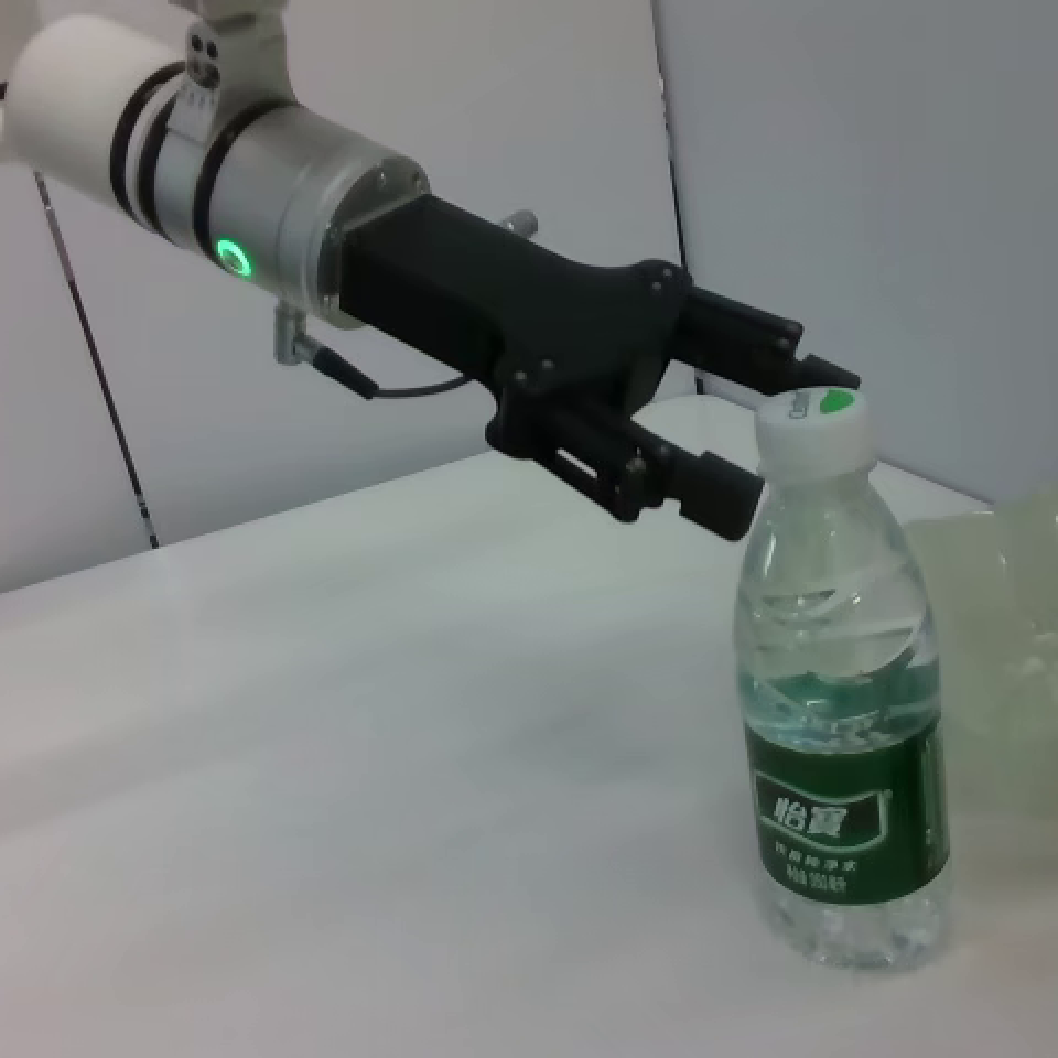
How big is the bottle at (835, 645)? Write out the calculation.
Real size ≈ 18.1 cm
Endpoints: (812, 390), (865, 969)
Apparent size = √((865 - 812)² + (969 - 390)²) = 581 px
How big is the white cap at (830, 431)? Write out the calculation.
Real size ≈ 3.0 cm
Endpoints: (759, 441), (869, 427)
Apparent size = √((869 - 759)² + (441 - 427)²) = 111 px
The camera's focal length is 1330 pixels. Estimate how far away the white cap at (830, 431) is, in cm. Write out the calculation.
Distance from the camera = focal length × real size / apparent size = 1330 × 3.0 / 111 = 35.9 cm
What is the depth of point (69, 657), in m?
0.732
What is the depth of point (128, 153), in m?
0.434
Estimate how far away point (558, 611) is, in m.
0.692
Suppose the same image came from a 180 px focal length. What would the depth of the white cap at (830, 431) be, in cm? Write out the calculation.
Distance from the camera = focal length × real size / apparent size = 180 × 3.0 / 111 = 4.9 cm
